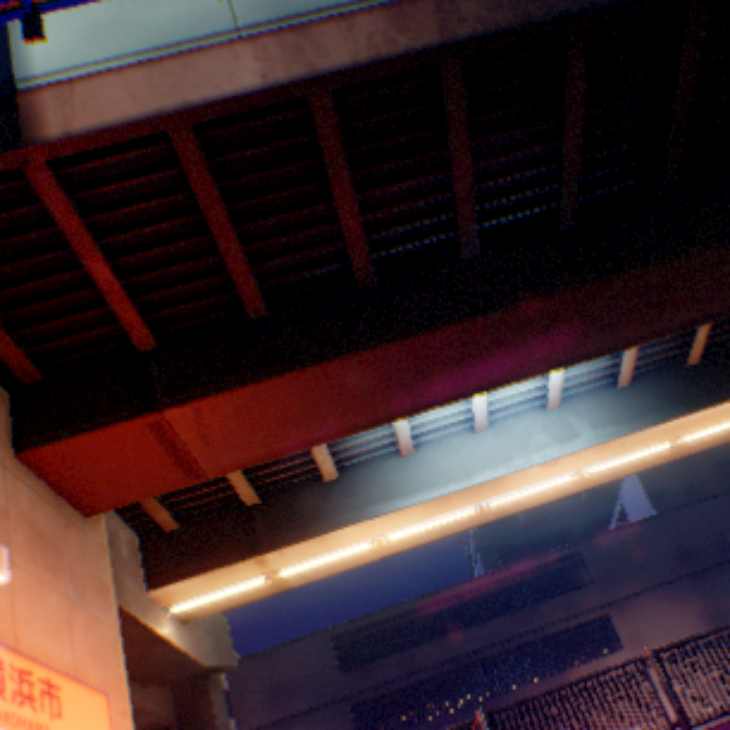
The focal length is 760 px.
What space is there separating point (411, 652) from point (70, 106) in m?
24.9

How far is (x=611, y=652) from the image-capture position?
2853 centimetres

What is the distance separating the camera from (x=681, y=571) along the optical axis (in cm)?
2983

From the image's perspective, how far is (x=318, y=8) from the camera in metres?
11.1

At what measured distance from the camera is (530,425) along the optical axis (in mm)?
17029

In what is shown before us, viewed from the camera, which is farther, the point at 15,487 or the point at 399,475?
the point at 399,475

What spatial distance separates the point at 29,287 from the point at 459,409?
8467mm

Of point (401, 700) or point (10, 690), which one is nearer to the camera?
point (10, 690)

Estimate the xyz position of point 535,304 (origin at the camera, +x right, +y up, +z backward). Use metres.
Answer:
(2.78, 0.90, -12.20)

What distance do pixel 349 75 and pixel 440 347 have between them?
4093 millimetres

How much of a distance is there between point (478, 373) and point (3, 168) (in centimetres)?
720

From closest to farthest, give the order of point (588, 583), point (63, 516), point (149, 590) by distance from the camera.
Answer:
point (63, 516) < point (149, 590) < point (588, 583)

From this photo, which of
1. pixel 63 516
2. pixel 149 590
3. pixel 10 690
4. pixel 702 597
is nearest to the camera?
pixel 10 690

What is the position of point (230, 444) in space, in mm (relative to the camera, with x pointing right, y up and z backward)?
(-2120, -1420, -13018)

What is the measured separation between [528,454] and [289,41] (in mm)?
9483

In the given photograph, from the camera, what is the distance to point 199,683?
19.5m

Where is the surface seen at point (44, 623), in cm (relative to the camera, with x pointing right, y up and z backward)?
(-424, -357, -1064)

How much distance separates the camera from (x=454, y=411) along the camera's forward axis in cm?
1668

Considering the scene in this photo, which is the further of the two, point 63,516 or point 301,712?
point 301,712

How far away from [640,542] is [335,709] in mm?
14582

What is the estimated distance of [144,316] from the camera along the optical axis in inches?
499

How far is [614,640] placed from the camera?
1163 inches

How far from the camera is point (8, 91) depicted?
1094 cm
